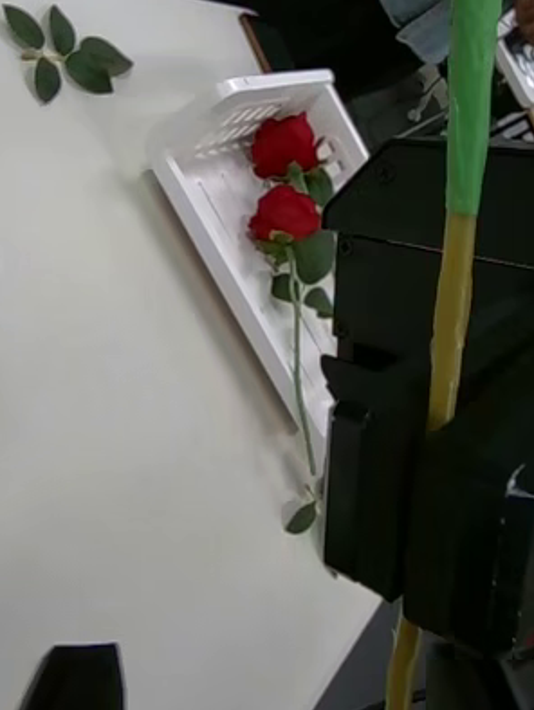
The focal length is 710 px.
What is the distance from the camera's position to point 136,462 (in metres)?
0.564

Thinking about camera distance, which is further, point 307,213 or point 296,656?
point 307,213

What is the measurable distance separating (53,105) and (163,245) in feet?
0.526

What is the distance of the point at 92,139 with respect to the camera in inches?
25.60

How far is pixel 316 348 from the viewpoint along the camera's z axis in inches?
31.34

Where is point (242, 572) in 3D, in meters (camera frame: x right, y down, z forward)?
(-0.021, 0.184, 0.612)

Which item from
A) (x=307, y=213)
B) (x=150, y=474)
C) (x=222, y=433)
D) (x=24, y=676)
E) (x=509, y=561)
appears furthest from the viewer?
(x=307, y=213)

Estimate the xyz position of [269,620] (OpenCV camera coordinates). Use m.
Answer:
(0.002, 0.227, 0.618)

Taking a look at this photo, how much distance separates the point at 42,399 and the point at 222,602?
0.221 m

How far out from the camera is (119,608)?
51.0 cm

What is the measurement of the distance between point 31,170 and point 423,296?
504mm

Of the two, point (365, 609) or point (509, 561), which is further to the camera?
point (365, 609)

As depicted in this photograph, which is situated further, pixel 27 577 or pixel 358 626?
pixel 358 626

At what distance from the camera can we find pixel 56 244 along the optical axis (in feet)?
1.890

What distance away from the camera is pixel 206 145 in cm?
73.8

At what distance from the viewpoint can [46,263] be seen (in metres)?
0.562

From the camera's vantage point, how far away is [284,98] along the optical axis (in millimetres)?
762

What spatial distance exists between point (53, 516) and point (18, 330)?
0.448 ft

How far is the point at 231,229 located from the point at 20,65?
259 mm

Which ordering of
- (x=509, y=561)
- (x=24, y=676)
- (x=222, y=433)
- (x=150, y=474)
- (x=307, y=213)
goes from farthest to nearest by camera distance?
1. (x=307, y=213)
2. (x=222, y=433)
3. (x=150, y=474)
4. (x=24, y=676)
5. (x=509, y=561)

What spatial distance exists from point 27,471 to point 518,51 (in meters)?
2.714

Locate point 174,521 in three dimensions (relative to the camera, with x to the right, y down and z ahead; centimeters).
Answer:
(-7.4, 13.3, 57.4)

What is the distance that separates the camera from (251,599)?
60.9cm
